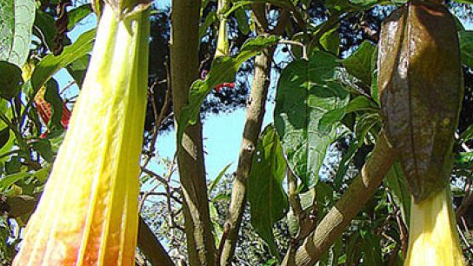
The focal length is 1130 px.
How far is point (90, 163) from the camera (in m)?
0.463
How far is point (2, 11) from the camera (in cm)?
63.5
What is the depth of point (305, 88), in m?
0.571
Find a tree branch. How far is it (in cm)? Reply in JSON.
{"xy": [309, 259], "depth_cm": 61.9}
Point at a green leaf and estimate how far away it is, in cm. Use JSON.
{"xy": [307, 113], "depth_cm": 55.9}
